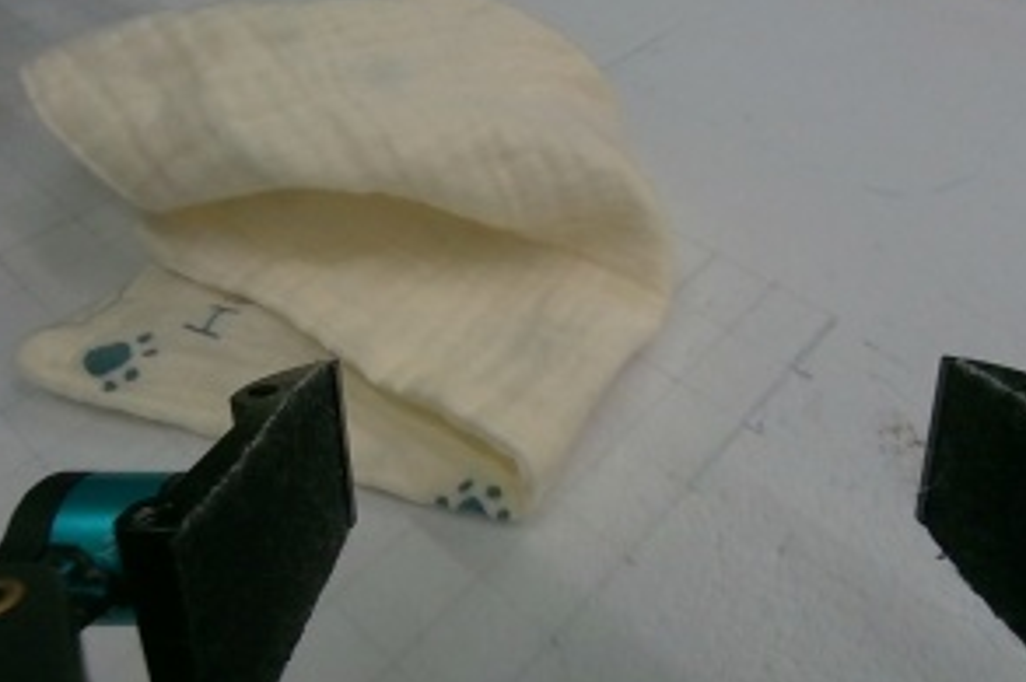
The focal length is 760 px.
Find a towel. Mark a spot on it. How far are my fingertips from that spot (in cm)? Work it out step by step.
Where the fingertips would meet: pixel (616, 417), depth ≈ 11.2 cm
Towel: pixel (358, 148), depth ≈ 16.9 cm
Ahead = object depth − fingertip depth = 16.9 − 11.2 = 5.7 cm
Right of the fingertips ≈ -5.3 cm
Down from the fingertips ≈ -5.6 cm
Straight-line distance = √(ahead² + right² + down²) = √(5.7² + (-5.3)² + (-5.6)²) = 9.6 cm
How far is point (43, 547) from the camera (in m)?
0.070
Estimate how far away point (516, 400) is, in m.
0.174
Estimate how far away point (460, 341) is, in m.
0.191
